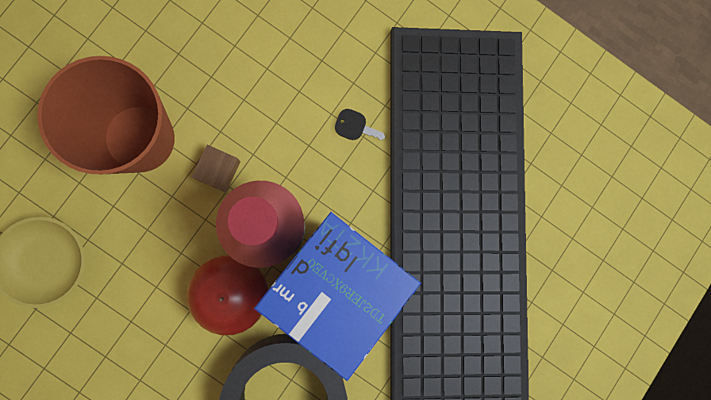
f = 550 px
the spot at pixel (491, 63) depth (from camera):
53.1 cm
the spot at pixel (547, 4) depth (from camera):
157.1 cm
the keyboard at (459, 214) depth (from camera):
51.7 cm
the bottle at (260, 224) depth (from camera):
33.6 cm
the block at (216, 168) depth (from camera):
49.4 cm
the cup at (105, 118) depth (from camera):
49.7 cm
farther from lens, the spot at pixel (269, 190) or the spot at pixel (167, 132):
the spot at pixel (167, 132)
